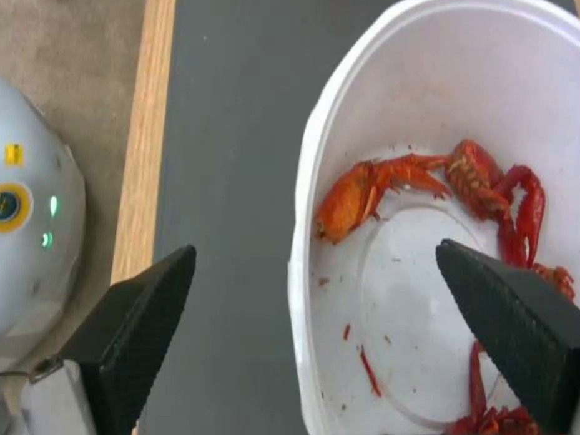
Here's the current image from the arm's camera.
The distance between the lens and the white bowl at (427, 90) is 19.4 centimetres.
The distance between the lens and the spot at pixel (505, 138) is 21.2 centimetres.
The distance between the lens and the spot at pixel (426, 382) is 20.4 centimetres.
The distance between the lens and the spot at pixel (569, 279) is 20.5 centimetres.
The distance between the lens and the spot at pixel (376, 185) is 19.7 centimetres.
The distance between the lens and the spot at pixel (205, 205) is 20.1 centimetres.
